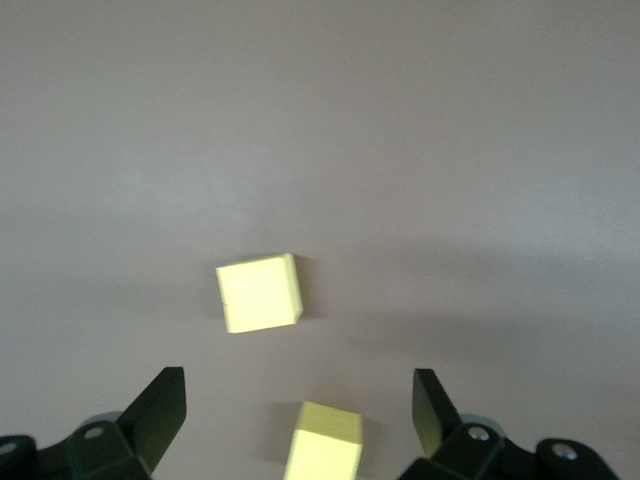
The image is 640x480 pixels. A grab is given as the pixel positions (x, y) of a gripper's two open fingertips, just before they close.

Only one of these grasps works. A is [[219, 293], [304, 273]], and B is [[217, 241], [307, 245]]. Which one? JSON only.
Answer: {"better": "A", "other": "slips"}

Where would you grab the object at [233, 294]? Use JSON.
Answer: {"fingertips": [[248, 248], [266, 333]]}

